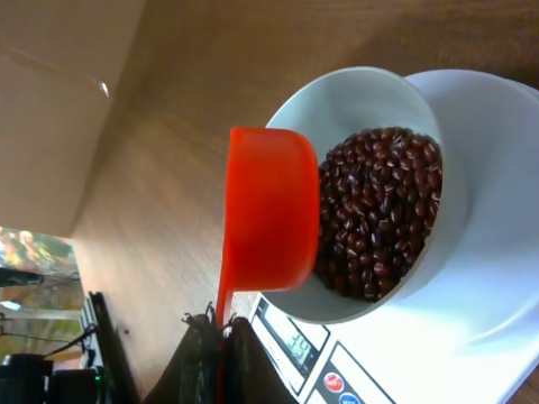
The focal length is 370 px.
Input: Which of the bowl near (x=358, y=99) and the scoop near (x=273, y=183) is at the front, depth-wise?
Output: scoop
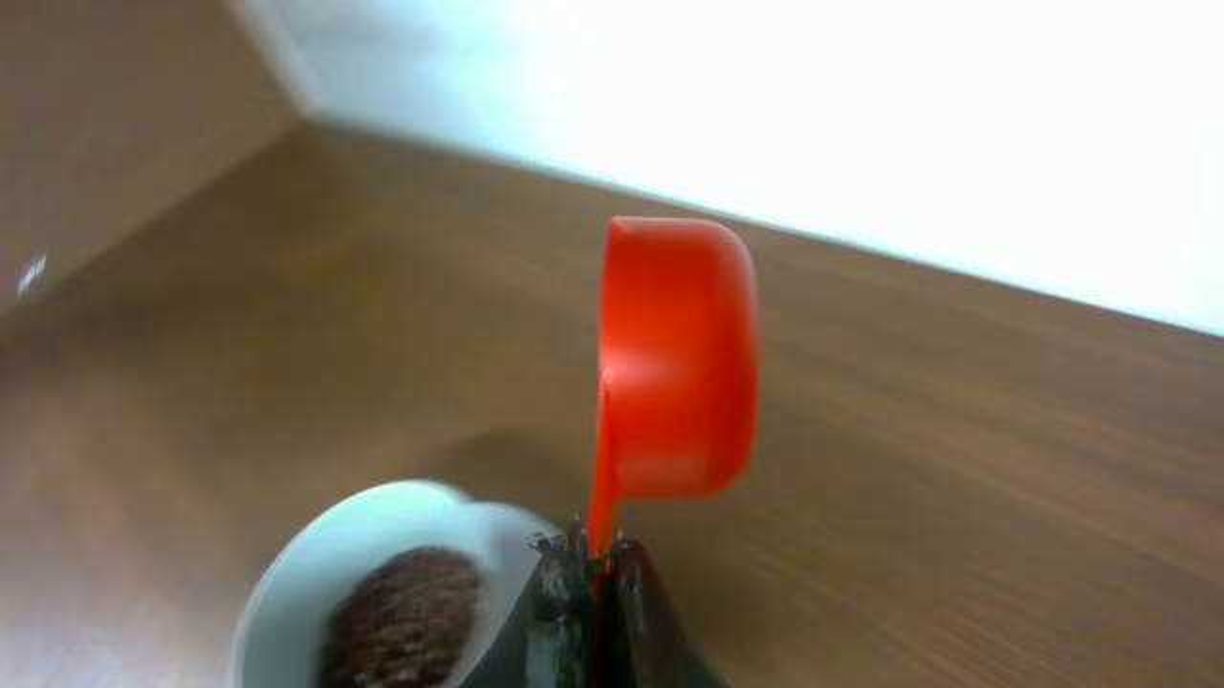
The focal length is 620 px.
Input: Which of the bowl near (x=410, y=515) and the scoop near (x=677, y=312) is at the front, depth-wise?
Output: scoop
